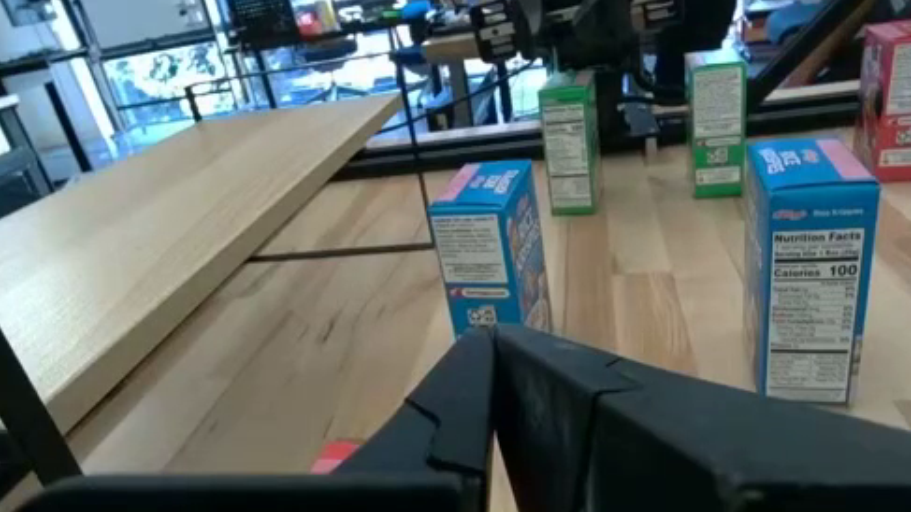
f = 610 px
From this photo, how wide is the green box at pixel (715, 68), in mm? About 44 mm, judging by the image.
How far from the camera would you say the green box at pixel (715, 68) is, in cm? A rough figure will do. The green box at pixel (715, 68) sits about 50 cm away.
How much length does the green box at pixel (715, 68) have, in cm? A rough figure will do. 13 cm or so.
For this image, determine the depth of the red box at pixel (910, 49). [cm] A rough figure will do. Maybe 47 cm.
